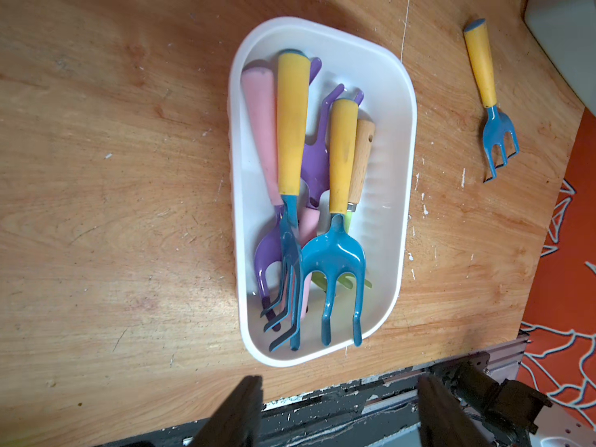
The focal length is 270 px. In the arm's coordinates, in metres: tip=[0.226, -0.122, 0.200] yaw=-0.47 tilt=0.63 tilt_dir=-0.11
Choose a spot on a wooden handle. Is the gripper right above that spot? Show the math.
Wooden handle: pixel (365, 126)
Where the gripper would land: (240, 273)
Gap right in the image ~ 0.141 m
Gap up in the image ~ 0.101 m
Image right, in the arm's axes = (cos(yaw), sin(yaw)) = (cos(-0.47), sin(-0.47)) = (0.892, -0.453)
Image up, in the arm's axes = (-sin(yaw), cos(yaw)) = (0.453, 0.892)
Move = gap right * image right + gap up * image up = 0.141 * (0.892, -0.453) + 0.101 * (0.453, 0.892) = (0.172, 0.026) m
Goal = tip + move = (0.226, -0.122) + (0.172, 0.026) = (0.398, -0.096) m
Distance to move = sqrt(0.172**2 + 0.026**2) = 0.174 m
Lined up (within 0.02 m)? 0.174 >= 0.02, so no
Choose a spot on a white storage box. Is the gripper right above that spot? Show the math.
White storage box: pixel (360, 64)
Where the gripper would land: (240, 273)
Gap right in the image ~ 0.118 m
Gap up in the image ~ 0.144 m
Image right, in the arm's axes = (cos(yaw), sin(yaw)) = (cos(-0.47), sin(-0.47)) = (0.892, -0.453)
Image up, in the arm's axes = (-sin(yaw), cos(yaw)) = (0.453, 0.892)
Move = gap right * image right + gap up * image up = 0.118 * (0.892, -0.453) + 0.144 * (0.453, 0.892) = (0.170, 0.075) m
Goal = tip + move = (0.226, -0.122) + (0.170, 0.075) = (0.396, -0.047) m
Distance to move = sqrt(0.170**2 + 0.075**2) = 0.186 m
Lined up (within 0.02 m)? 0.186 >= 0.02, so no
